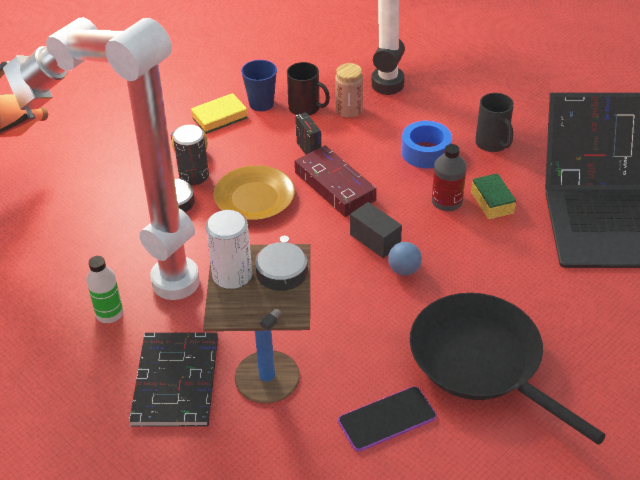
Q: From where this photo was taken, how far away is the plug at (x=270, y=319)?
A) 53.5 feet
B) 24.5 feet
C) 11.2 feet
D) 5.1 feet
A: D
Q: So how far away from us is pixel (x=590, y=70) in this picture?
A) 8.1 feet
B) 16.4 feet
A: A
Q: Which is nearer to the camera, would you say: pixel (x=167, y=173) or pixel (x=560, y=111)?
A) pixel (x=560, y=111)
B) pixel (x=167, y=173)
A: B
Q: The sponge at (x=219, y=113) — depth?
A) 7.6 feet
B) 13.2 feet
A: A
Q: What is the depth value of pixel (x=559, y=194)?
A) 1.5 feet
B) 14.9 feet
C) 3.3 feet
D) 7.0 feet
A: D
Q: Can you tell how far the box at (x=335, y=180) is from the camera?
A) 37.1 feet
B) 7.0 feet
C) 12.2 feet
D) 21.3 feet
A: B
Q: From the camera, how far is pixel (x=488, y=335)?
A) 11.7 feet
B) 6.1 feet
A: B
